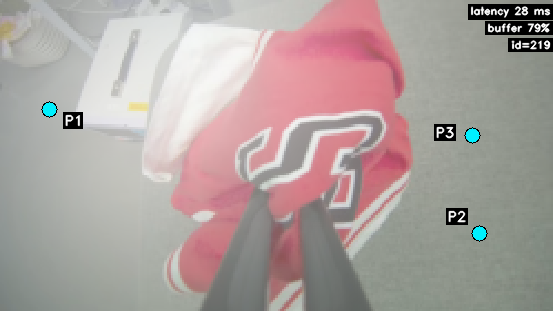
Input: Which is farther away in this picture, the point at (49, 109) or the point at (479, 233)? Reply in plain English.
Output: Between the point at (49, 109) and the point at (479, 233), the object deeper in the scene is the point at (49, 109).
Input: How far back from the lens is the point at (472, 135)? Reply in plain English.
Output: Measured from the camera, the point at (472, 135) is 182 mm away.
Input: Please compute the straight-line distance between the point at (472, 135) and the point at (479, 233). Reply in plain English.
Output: The straight-line distance between the point at (472, 135) and the point at (479, 233) is 85 mm.
